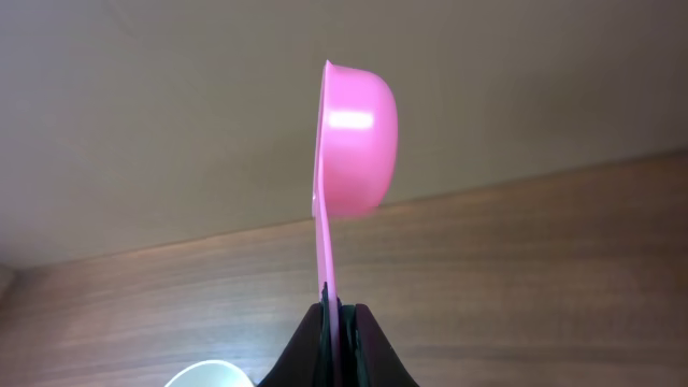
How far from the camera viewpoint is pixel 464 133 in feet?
1.461

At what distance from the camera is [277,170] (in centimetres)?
51.9

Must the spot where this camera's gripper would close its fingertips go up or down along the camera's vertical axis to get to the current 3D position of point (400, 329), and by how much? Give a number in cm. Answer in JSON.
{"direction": "down", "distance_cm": 14.4}

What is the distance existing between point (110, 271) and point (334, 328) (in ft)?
2.783

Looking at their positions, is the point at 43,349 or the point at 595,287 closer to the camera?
the point at 595,287

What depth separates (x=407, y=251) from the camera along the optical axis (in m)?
0.515

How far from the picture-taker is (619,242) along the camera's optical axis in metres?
0.416

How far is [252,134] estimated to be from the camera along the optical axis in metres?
0.464

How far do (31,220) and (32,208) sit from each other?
5.8 cm

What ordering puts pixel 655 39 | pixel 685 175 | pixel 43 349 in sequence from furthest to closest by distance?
pixel 43 349, pixel 685 175, pixel 655 39

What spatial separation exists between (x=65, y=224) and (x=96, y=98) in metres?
0.395

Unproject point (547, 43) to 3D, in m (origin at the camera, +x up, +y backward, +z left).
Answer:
(0.149, -0.343, -0.206)

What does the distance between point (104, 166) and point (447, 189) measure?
1.736 feet

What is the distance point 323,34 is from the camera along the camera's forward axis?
1.140ft

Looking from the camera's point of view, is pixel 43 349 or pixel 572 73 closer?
pixel 572 73

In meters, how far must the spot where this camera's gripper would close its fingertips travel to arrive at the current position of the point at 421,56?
0.331

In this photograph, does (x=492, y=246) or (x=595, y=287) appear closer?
(x=595, y=287)

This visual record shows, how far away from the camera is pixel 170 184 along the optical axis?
1.841 feet

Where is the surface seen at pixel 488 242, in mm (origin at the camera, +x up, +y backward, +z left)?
(-68, -477, -204)

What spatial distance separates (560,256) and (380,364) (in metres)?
0.460

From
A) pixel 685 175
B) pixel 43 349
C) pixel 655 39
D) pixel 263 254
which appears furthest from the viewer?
pixel 43 349

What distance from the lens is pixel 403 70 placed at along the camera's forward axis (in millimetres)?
375

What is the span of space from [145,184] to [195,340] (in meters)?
0.267

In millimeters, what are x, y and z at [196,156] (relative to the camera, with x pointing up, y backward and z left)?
(53, -503, 208)

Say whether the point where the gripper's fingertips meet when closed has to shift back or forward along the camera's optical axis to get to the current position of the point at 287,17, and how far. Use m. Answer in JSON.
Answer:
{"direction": "forward", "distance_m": 0.240}

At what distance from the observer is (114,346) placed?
62.2cm

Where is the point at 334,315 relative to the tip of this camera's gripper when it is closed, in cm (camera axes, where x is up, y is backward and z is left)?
(0.5, 1.0, 0.1)
